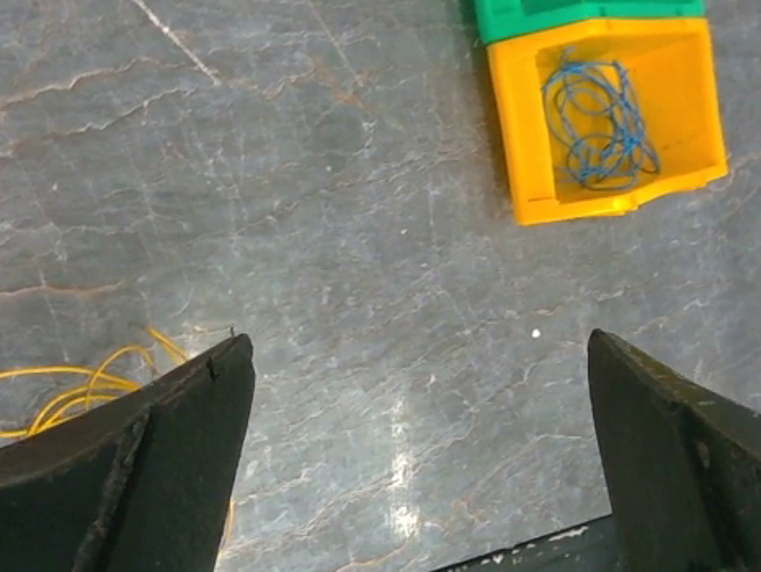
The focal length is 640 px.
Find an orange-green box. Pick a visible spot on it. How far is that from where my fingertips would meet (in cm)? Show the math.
Where the fingertips would meet: pixel (417, 353), depth ≈ 14.9 cm
Orange-green box: pixel (667, 54), depth ≈ 48.9 cm
Ahead = object depth - fingertip depth = 48.9 - 14.9 = 34.0 cm
Right of the fingertips ≈ 18.6 cm
Down from the fingertips ≈ -18.4 cm
Distance = √(ahead² + right² + down²) = √(34.0² + 18.6² + (-18.4)²) = 42.9 cm
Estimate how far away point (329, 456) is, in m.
0.369
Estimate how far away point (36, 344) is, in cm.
28.4
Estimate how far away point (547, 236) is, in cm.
48.2
